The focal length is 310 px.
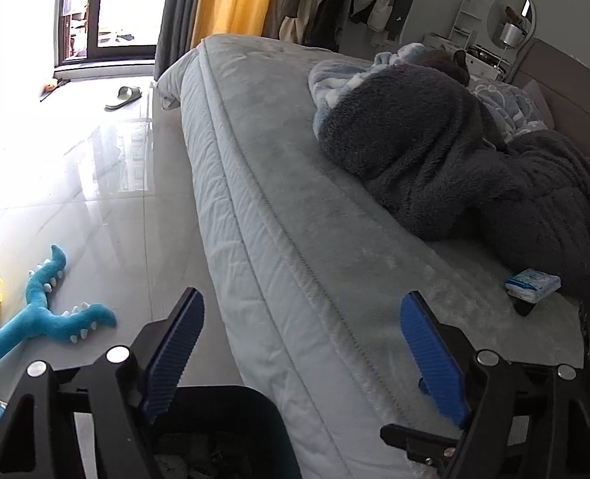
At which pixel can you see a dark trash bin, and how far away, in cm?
[252,406], 32.0 cm

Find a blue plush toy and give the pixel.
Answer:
(36, 326)

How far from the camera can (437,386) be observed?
0.256ft

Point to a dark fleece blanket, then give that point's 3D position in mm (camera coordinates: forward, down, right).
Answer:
(454, 160), at (299, -84, 175)

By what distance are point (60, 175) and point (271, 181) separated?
3.030ft

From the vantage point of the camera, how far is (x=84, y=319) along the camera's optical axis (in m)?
0.537

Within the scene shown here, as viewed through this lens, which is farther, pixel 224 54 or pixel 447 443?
pixel 224 54

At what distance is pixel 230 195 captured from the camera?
440mm

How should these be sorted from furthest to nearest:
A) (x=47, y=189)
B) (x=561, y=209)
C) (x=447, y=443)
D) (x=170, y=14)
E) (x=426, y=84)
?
(x=170, y=14) → (x=47, y=189) → (x=561, y=209) → (x=426, y=84) → (x=447, y=443)

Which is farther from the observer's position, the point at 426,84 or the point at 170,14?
the point at 170,14

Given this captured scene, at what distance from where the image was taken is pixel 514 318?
0.951 feet

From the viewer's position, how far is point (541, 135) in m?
0.476

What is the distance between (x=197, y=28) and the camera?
1.319m

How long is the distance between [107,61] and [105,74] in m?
0.125

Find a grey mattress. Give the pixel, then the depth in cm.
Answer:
(293, 201), 34.8 cm

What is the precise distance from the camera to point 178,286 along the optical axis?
27.98 inches

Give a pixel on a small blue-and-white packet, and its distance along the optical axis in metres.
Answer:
(533,282), 0.297 metres

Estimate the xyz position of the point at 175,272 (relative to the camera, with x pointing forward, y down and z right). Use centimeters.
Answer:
(73.6, 8.7, -30.0)

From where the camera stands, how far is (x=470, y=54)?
5.704ft

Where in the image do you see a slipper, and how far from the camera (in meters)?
(125, 96), 1.272 meters

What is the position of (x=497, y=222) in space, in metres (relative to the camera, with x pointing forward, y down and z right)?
(0.308, -0.016, 0.239)

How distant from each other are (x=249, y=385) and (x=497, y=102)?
0.983m

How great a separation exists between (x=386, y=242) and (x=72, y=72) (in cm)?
203.7
